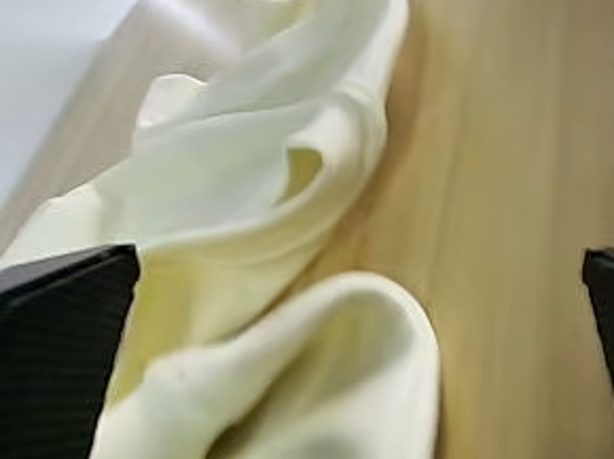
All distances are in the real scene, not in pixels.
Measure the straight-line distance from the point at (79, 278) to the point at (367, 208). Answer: 0.14 meters
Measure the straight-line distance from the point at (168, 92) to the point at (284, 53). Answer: 0.11 meters
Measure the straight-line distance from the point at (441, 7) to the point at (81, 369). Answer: 0.20 meters
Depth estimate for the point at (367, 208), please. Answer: 0.21 meters
